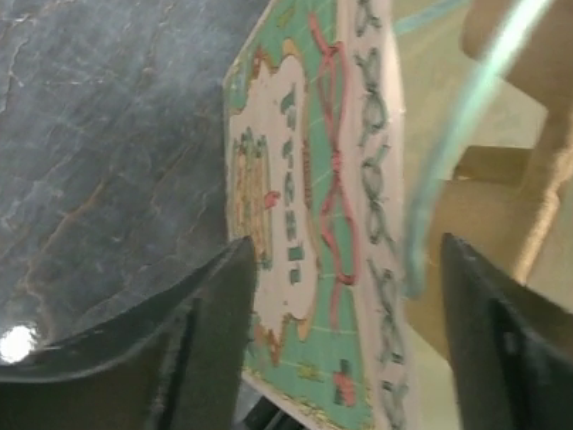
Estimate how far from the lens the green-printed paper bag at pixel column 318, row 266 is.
Roughly 0.202 metres.

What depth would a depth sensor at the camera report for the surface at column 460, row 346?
It's about 0.121 metres away.

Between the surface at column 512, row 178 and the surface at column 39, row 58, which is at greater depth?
Farther: the surface at column 39, row 58

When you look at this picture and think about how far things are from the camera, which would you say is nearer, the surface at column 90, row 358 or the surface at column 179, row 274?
That's the surface at column 90, row 358.

